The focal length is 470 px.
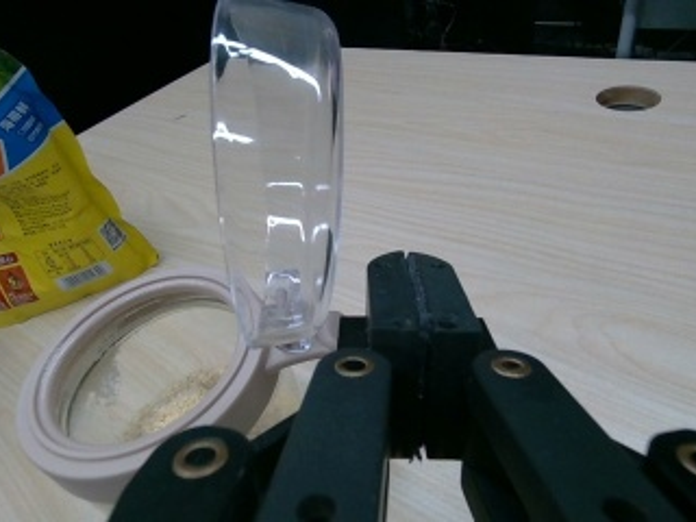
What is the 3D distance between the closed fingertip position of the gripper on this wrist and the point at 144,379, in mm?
119

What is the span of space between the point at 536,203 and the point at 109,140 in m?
0.461

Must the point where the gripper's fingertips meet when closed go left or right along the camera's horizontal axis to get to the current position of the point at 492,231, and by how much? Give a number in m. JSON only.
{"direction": "right", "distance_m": 0.081}

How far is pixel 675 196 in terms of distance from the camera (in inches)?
11.56

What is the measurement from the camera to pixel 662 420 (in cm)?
19.5

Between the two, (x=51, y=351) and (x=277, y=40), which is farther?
(x=51, y=351)

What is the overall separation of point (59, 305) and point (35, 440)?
222 mm

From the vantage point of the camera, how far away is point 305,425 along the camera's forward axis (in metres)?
0.061

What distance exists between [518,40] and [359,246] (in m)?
1.650

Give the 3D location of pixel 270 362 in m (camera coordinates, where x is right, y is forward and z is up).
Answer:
(-0.023, 0.144, -0.031)

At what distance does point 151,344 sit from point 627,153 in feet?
1.111

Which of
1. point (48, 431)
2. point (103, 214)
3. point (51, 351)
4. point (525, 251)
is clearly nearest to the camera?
point (48, 431)

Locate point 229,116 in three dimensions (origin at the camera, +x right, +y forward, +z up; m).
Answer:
(-0.019, 0.076, 0.023)

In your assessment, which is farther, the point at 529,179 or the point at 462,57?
the point at 462,57

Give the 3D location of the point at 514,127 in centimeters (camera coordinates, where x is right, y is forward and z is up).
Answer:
(14.0, 39.3, 11.3)

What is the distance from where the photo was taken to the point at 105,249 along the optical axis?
1.029ft

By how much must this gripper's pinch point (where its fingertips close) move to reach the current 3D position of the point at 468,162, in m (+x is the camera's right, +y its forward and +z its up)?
(0.082, 0.255, 0.084)

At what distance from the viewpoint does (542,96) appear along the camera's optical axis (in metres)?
0.424

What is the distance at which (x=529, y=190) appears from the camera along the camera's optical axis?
32.7 cm

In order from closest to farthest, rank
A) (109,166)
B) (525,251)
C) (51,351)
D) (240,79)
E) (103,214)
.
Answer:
1. (240,79)
2. (51,351)
3. (525,251)
4. (103,214)
5. (109,166)

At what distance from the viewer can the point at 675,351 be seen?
8.52 inches

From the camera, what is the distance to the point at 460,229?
1.016 ft

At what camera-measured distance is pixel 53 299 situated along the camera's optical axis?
1.055 ft

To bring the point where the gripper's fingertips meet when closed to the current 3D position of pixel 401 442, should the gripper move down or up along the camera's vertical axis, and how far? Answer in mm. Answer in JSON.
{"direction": "down", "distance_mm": 26}

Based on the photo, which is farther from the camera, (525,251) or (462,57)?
(462,57)

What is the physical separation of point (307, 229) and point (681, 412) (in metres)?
0.199

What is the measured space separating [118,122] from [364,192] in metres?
0.369
